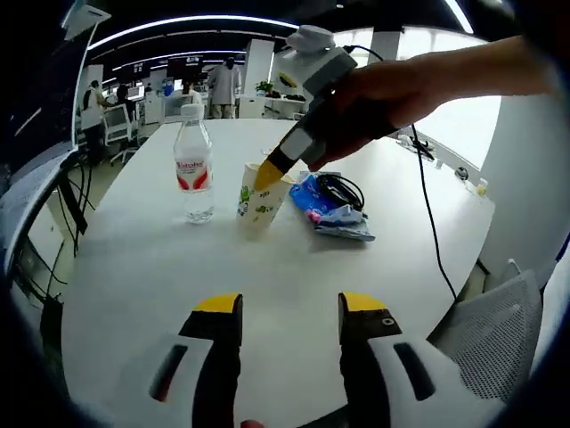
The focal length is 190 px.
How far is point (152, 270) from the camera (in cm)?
18.9
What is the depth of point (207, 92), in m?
2.224
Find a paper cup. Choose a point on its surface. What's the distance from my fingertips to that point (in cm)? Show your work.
Where the fingertips would meet: pixel (286, 284), depth ≈ 12.4 cm
Paper cup: pixel (258, 207), depth ≈ 24.6 cm
Forward = object depth − fingertip depth = 24.6 − 12.4 = 12.2 cm
Right of the fingertips ≈ -3.9 cm
Down from the fingertips ≈ -5.7 cm
Straight-line distance = √(forward² + right² + down²) = √(12.2² + (-3.9)² + (-5.7)²) = 14.0 cm
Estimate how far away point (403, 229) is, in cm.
34.9
